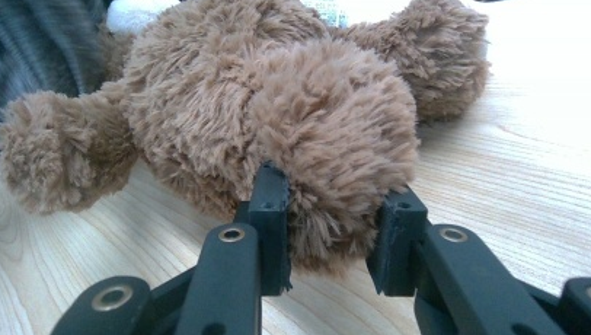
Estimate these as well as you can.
Question: Need depth of the bear near (265,85) from the camera.
Options: 204 mm | 98 mm | 426 mm
Answer: 98 mm

Question: I'm trying to figure out if the spot at pixel (189,57) or the spot at pixel (230,252) is closer to the camera. Which?
Options: the spot at pixel (230,252) | the spot at pixel (189,57)
Answer: the spot at pixel (230,252)

Question: What's the z-distance of the spot at pixel (123,152) from the camera?
Options: 173 mm | 81 mm
Answer: 173 mm

Question: How far away does the spot at pixel (252,41) sit from the point where this was shot?
Options: 223 mm | 135 mm
Answer: 135 mm

Question: Let me check the distance from the spot at pixel (123,152) to the bear near (265,85).
Options: 182 mm | 115 mm | 288 mm
Answer: 115 mm

Question: the camera and the spot at pixel (355,315) more than 70 mm apart?
Options: No | Yes
Answer: Yes

Question: Camera distance of the spot at pixel (166,32)?
Options: 286 mm | 153 mm
Answer: 153 mm

Question: Distance of the spot at pixel (238,131) from camera < 140 mm?
Options: No | Yes
Answer: Yes

